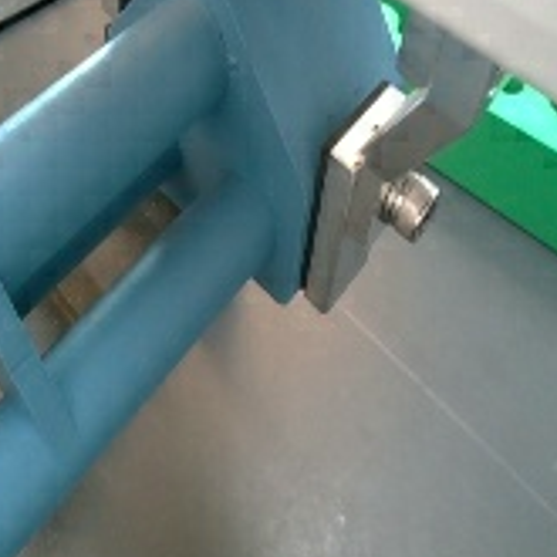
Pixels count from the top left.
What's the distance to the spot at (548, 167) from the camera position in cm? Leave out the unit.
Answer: 33.5
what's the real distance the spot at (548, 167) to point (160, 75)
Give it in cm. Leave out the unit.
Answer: 28.8
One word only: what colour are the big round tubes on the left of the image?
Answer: Blue
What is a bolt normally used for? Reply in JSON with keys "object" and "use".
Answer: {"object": "bolt", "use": "fastening parts together"}
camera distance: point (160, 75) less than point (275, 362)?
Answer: yes
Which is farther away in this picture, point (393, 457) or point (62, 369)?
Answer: point (393, 457)
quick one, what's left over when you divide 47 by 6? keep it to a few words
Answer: 5 left over
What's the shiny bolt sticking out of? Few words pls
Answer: a grey metal bracket
